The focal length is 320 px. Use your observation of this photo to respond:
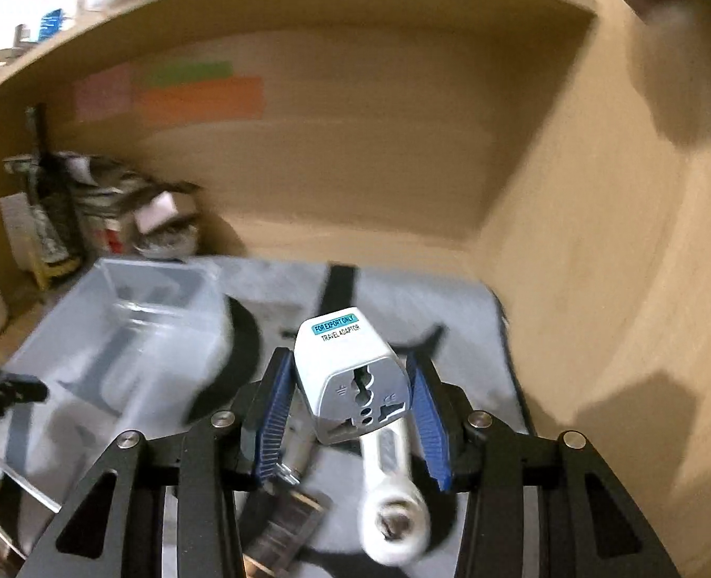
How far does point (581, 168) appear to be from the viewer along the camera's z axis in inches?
7.64

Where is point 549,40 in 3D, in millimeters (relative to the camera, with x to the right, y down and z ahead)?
(187, -233, 197)

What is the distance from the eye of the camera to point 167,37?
10.55 inches

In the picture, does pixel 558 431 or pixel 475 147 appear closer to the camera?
pixel 558 431

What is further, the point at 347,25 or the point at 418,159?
the point at 418,159

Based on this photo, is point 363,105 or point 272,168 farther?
point 272,168

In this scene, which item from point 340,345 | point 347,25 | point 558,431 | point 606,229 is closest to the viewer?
point 340,345

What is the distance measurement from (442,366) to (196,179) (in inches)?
17.01

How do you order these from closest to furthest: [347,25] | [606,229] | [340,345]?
1. [340,345]
2. [606,229]
3. [347,25]

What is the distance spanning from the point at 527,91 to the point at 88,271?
60.6cm

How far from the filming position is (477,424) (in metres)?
0.075

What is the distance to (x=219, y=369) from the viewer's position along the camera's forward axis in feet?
0.928

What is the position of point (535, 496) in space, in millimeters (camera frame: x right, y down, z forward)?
(114, 133, 151)

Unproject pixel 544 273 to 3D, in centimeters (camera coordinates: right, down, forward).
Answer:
(17.1, -1.3, 25.6)

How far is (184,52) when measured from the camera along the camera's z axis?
12.72 inches

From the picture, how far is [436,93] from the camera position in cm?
35.5

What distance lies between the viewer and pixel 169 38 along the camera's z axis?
0.273 metres

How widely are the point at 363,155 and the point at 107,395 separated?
0.418 meters

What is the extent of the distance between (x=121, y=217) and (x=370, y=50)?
1.349 ft

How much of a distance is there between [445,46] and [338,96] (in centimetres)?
15.7

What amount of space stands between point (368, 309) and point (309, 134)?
0.802 feet

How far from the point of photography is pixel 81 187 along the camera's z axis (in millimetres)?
338

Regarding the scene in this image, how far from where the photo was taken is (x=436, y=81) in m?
0.345
